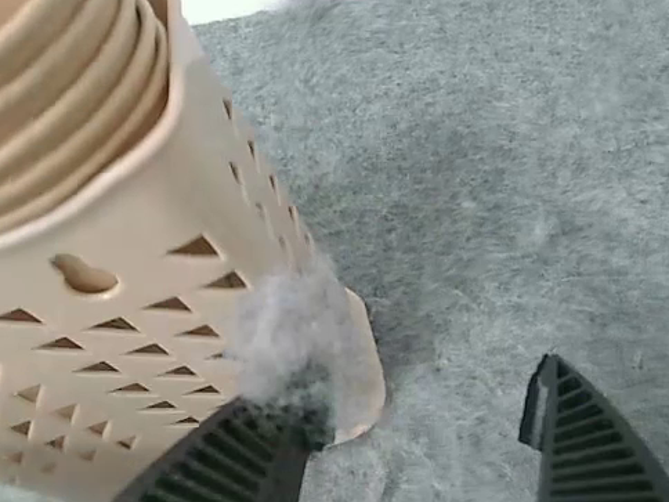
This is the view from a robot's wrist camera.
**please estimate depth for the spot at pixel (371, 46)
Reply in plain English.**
In this image, the depth of the spot at pixel (371, 46) is roughly 36.4 centimetres.

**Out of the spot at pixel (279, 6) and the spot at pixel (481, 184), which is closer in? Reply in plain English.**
Of the spot at pixel (481, 184) and the spot at pixel (279, 6), the one nearer the lens is the spot at pixel (481, 184).

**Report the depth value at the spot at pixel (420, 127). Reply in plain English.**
From where the picture was taken, the spot at pixel (420, 127) is about 31.9 centimetres away.

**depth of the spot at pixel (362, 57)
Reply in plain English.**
Seen from the camera, the spot at pixel (362, 57) lies at a depth of 36.1 centimetres.

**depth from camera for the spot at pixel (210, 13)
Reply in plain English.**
The camera is separated from the spot at pixel (210, 13) by 42.7 centimetres.

